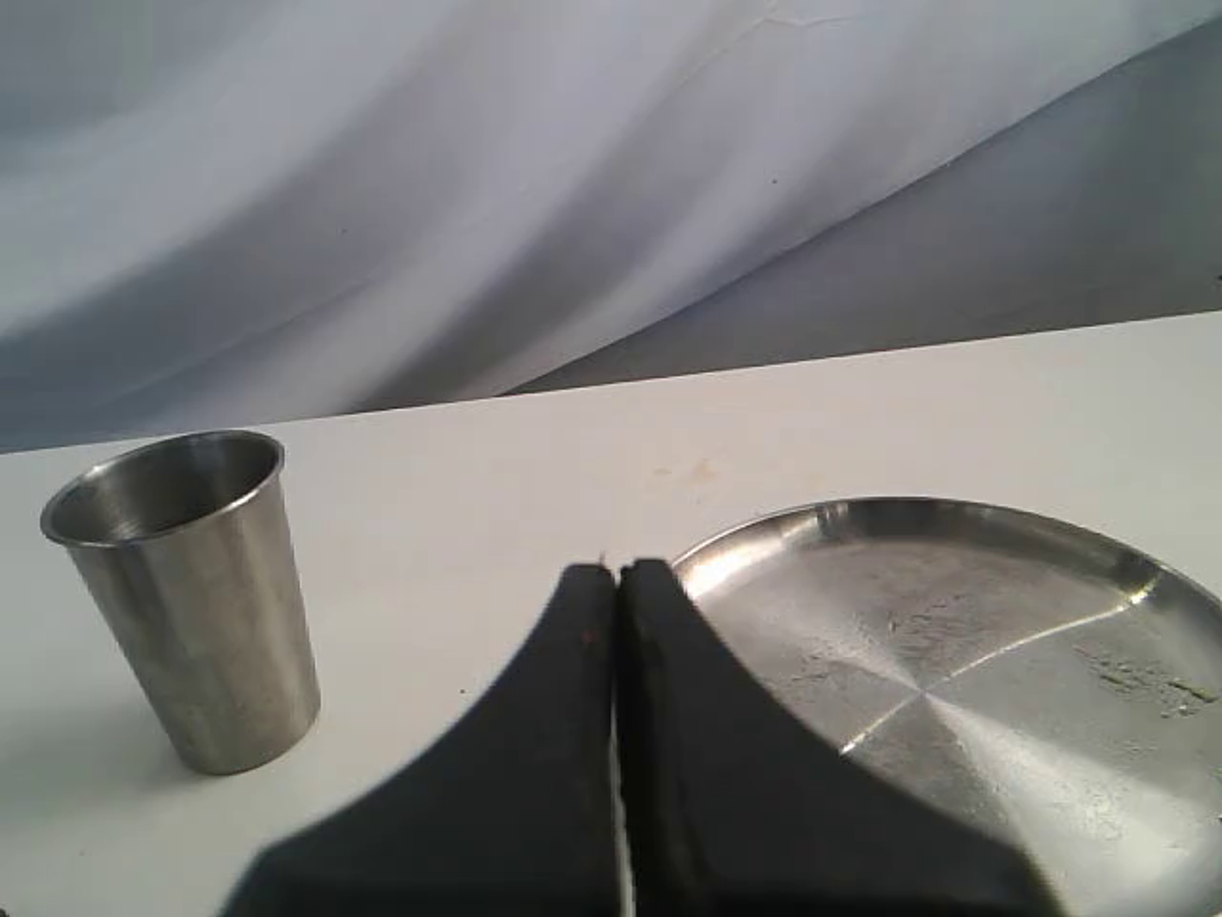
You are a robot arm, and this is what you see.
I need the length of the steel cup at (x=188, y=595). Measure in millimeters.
135 mm.

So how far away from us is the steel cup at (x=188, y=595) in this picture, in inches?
12.8 in.

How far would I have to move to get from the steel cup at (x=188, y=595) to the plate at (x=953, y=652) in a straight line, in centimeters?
29.2 cm.

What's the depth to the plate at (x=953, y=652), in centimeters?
38.3 cm.

